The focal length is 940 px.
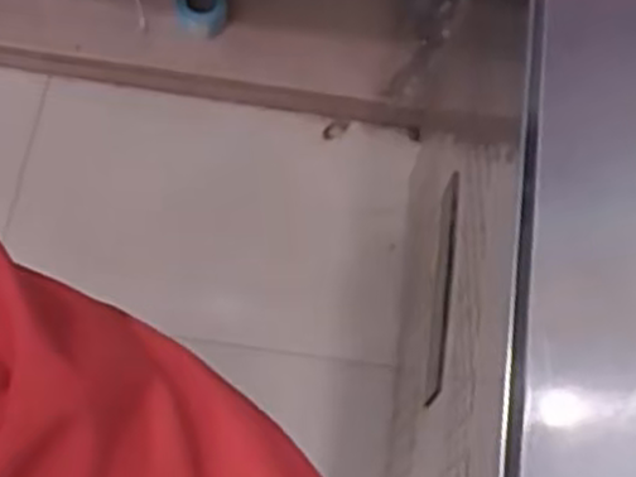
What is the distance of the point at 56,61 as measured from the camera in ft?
4.17

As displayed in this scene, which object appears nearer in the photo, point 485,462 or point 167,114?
point 485,462

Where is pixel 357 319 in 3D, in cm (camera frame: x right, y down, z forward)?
(5.1, 10.6, 121.4)

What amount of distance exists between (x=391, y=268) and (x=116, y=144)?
16.40 inches

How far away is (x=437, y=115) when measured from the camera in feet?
4.11

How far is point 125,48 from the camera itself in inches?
49.69

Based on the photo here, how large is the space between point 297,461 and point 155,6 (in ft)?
3.41

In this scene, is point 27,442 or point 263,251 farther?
point 263,251

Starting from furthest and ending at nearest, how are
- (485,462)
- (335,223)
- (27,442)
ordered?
(335,223)
(485,462)
(27,442)

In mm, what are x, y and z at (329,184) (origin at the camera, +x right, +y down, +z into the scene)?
(16, -73, 1278)

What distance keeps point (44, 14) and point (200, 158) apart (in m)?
0.29

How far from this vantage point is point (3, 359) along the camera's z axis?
0.25 metres

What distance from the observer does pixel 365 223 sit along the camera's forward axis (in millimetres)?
1258

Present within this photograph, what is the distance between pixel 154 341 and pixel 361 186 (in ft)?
3.18

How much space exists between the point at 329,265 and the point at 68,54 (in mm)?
454

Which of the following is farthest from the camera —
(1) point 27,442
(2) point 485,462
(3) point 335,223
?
(3) point 335,223

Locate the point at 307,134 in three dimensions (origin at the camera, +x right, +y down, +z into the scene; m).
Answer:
(-0.015, -0.146, 1.312)

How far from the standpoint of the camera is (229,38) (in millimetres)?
1262

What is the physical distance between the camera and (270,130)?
131.2 centimetres

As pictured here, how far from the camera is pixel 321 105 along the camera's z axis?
50.47 inches

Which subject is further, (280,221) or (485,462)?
(280,221)

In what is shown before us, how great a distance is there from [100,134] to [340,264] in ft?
1.25

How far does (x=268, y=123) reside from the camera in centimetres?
131.3
